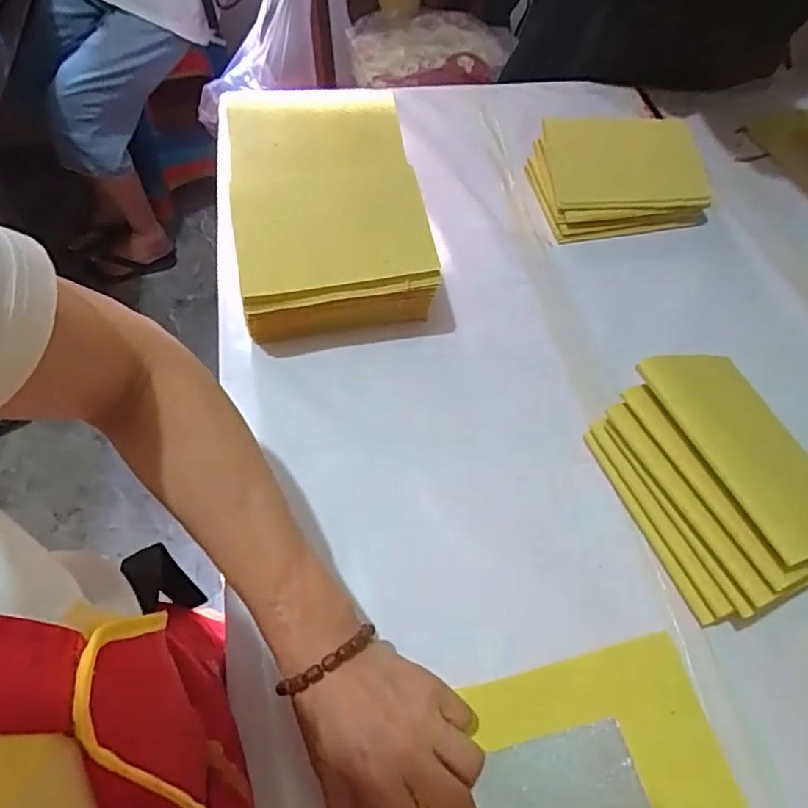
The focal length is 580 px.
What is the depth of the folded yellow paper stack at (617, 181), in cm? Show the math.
Endpoints: (529, 181), (708, 181)
True size: about 18.8 cm
Apparent size = 708 - 529 = 179 px
Depth = focal length * true size / apparent size = 580 * 18.8 / 179 = 60.9 cm
